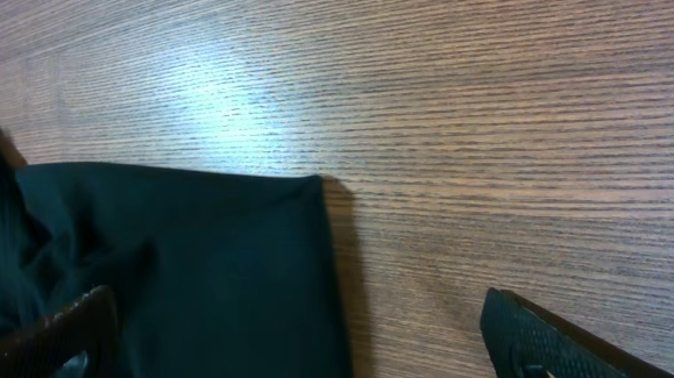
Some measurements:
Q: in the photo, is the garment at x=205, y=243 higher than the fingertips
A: Yes.
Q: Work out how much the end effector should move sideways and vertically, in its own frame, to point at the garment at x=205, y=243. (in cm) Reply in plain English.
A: Go 5.5 cm left and 4.8 cm down.
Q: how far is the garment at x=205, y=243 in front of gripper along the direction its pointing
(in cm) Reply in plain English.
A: Still 9.2 cm.
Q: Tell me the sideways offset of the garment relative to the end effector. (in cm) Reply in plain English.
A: 5.5 cm left, approximately.
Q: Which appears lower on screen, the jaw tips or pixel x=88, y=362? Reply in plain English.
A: Pixel x=88, y=362 is lower in the picture.
